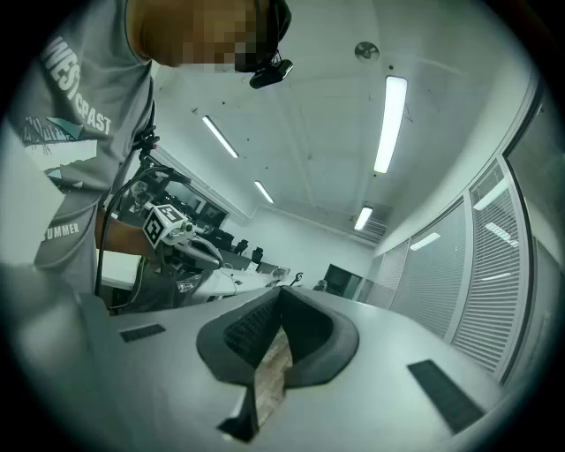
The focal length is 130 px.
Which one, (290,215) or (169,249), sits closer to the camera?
(169,249)

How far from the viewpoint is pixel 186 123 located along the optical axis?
2.89m

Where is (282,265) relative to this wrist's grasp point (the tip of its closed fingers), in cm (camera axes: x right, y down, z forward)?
(3.5, 152.5, 480.1)

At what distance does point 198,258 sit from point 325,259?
4.71 meters

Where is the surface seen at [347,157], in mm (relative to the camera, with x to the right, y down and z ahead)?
(1420, -1439, 2572)

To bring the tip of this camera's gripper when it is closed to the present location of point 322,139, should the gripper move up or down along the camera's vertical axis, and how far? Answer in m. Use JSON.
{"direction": "up", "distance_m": 1.813}

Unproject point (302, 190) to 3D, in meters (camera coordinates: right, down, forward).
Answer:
(0.671, -1.111, 4.346)

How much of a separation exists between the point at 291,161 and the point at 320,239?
9.525 ft

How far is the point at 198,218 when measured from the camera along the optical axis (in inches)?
183.27

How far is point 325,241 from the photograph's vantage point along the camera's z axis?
4690mm

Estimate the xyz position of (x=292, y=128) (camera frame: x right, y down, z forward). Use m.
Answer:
(0.222, -2.024, 2.487)

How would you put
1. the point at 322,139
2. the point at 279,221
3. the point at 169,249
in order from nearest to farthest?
the point at 169,249
the point at 322,139
the point at 279,221

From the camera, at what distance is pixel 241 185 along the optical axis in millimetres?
5236

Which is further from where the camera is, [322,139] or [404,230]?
[322,139]

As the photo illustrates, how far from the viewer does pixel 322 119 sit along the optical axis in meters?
2.06

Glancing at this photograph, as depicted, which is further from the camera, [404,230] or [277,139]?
[277,139]

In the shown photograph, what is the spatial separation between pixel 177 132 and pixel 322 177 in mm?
4457

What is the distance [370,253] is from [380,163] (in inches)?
139.76

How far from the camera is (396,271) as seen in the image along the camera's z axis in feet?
5.65

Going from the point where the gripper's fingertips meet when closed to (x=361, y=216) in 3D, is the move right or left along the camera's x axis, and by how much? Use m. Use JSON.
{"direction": "right", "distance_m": 1.805}

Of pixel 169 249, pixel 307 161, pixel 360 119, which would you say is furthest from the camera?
pixel 307 161

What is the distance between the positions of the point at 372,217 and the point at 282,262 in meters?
3.56

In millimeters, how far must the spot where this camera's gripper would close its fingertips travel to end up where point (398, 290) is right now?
2290

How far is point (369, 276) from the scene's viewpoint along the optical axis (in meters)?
3.39

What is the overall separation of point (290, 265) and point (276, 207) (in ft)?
8.01

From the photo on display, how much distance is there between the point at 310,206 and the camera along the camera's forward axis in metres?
5.15

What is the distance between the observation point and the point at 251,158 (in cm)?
385.9
